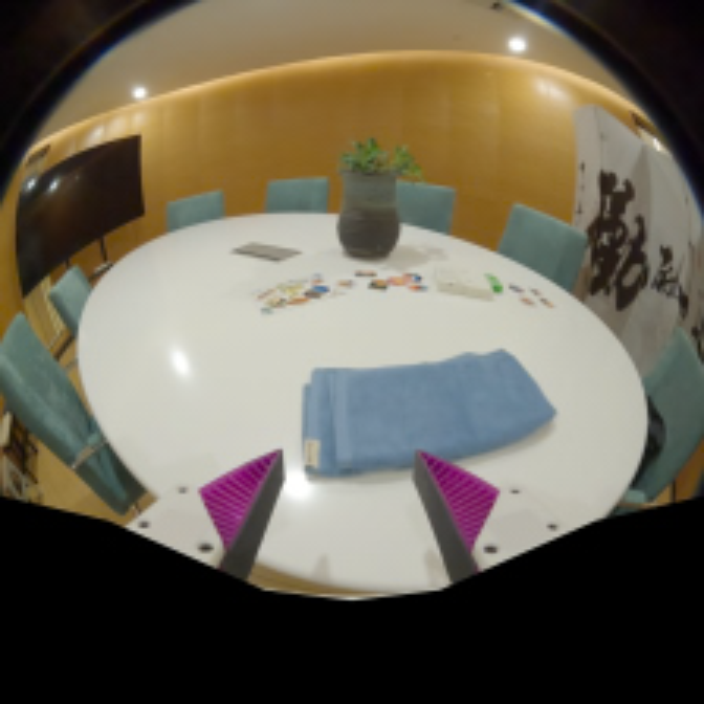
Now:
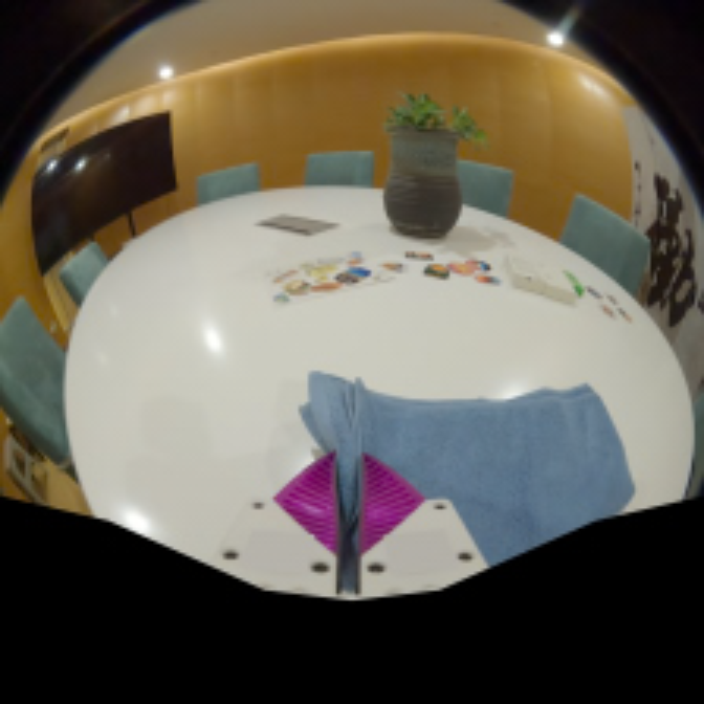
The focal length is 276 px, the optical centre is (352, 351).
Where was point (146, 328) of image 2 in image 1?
[157, 337]
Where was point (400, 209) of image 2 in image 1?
[351, 237]
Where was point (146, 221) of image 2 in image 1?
[117, 247]
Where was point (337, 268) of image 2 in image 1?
[304, 287]
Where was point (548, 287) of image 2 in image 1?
[467, 288]
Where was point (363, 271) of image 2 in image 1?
[323, 288]
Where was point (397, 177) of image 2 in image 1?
[348, 212]
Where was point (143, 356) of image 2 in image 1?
[162, 356]
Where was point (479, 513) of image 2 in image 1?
[407, 416]
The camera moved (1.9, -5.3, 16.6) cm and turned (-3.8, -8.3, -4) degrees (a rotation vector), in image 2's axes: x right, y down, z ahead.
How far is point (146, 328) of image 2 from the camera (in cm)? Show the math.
Match in image 1: (157, 337)
Lens distortion: too large to triangulate
Estimated depth ≈ 39.5 cm
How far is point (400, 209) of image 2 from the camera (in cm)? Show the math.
Match in image 1: (351, 237)
Lens distortion: too large to triangulate
Estimated depth ≈ 57.8 cm
